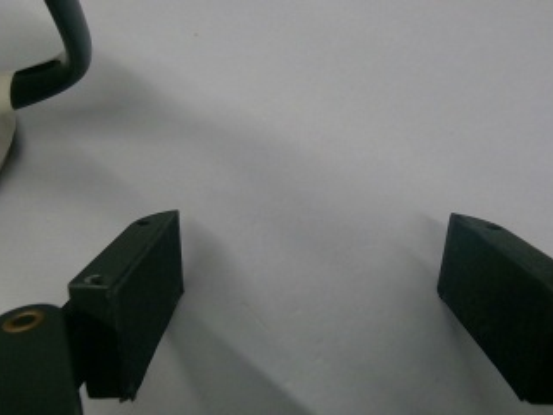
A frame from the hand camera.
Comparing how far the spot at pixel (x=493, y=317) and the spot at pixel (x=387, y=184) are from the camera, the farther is the spot at pixel (x=387, y=184).
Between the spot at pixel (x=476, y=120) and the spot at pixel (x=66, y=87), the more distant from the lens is the spot at pixel (x=476, y=120).
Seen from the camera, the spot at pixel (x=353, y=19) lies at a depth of 6.4 inches.
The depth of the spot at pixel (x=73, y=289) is 2.3 inches.
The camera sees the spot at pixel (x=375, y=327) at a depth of 3.8 inches.
